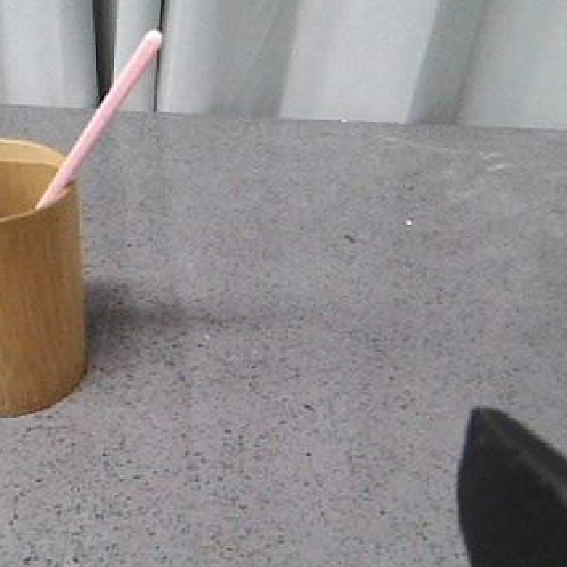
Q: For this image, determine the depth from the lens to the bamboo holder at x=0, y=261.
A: approx. 363 mm
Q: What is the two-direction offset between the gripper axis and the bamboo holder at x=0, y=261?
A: left: 104 mm, then down: 58 mm
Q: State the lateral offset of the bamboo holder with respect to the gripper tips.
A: left: 104 mm
